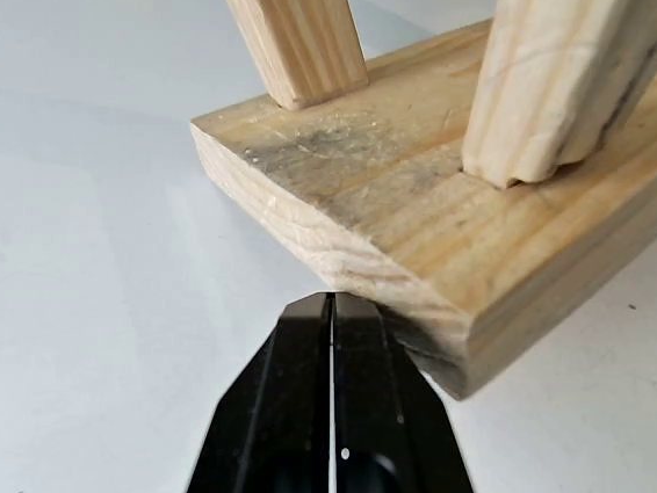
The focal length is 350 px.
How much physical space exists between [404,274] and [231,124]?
0.361ft

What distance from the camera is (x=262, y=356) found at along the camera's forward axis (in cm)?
6.5

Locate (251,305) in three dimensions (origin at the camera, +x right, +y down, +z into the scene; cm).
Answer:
(-2.9, 2.3, 13.2)

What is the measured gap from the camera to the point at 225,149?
13.8 cm

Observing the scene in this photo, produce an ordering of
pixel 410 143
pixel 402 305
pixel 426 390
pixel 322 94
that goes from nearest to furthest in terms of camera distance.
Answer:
pixel 426 390 → pixel 402 305 → pixel 410 143 → pixel 322 94

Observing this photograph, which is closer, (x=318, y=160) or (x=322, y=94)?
(x=318, y=160)

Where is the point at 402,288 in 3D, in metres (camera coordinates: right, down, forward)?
(0.017, 0.010, 0.080)

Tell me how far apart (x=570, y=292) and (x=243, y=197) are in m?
0.118

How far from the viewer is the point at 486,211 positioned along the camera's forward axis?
3.47 inches

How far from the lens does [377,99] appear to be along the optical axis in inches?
5.77

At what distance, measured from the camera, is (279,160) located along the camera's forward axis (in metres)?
0.122

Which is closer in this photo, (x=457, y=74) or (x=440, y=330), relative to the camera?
(x=440, y=330)

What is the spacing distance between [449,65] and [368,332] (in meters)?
0.147

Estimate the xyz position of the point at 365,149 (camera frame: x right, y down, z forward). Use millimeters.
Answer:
(12, -32, 119)

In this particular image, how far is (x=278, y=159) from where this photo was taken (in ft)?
0.404

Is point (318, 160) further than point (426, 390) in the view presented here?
Yes

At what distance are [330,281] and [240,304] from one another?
4.3 centimetres

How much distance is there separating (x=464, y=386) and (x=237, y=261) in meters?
0.098

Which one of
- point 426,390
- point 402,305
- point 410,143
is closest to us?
point 426,390

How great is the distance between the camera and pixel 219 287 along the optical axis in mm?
136

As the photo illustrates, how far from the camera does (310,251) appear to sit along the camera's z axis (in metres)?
0.110

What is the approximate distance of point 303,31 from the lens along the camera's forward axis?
139 mm

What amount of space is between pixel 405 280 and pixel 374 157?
1.97 inches
